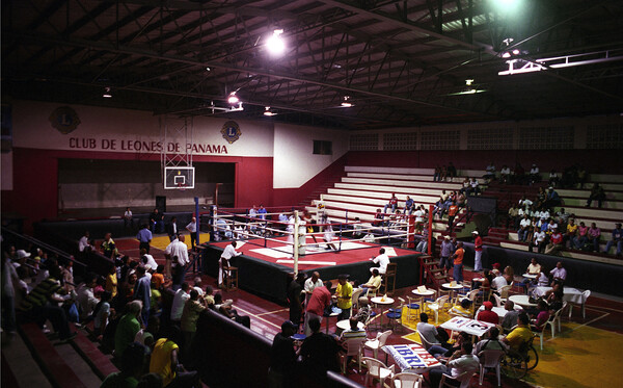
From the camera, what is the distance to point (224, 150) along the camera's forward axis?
24.4 meters

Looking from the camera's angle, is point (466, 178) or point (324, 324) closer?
point (324, 324)

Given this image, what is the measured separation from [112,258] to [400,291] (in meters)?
8.75

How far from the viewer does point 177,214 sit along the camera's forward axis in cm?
2270

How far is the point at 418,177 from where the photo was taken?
26.2 m

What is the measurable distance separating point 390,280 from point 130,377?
30.8ft

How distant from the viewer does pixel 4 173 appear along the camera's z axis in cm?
169

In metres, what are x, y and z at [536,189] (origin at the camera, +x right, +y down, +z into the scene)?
(10.55, -0.19, 19.66)

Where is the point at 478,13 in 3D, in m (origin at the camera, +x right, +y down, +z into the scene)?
(4.31, -4.67, 10.83)

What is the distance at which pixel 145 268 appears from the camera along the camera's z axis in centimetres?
896

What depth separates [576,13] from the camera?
8.54 m

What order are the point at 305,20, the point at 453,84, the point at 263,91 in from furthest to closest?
the point at 263,91 → the point at 453,84 → the point at 305,20

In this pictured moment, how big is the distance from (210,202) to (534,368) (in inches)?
910

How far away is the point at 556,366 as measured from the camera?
310 inches

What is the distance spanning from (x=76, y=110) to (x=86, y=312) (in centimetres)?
1374

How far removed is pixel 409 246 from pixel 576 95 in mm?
10806

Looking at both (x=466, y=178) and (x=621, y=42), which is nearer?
(x=621, y=42)

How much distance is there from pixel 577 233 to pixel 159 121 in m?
19.6

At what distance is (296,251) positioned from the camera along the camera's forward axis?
10773 millimetres

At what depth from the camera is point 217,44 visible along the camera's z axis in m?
14.1

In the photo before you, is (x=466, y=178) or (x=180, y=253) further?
(x=466, y=178)

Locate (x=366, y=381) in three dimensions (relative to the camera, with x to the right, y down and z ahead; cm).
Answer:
(88, 303, 679)

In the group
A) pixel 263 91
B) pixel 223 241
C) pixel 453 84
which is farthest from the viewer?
pixel 263 91
